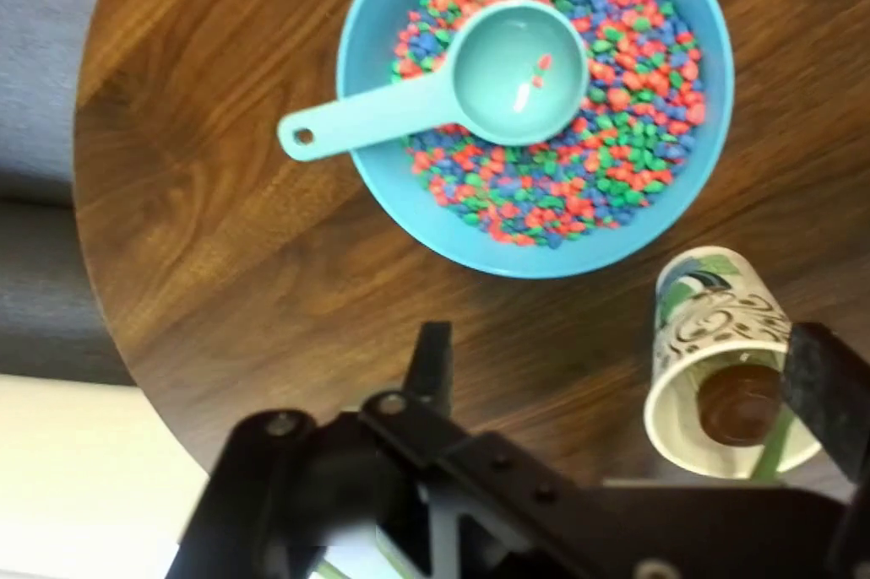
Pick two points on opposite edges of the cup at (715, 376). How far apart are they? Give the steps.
Real size: about 12.9 cm
Edges: (706, 474), (729, 250)
Size in the image = sqrt((729 - 706)^2 + (474 - 250)^2) = 225 px
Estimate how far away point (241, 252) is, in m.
0.421
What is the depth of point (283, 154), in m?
0.373
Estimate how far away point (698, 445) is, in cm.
31.6
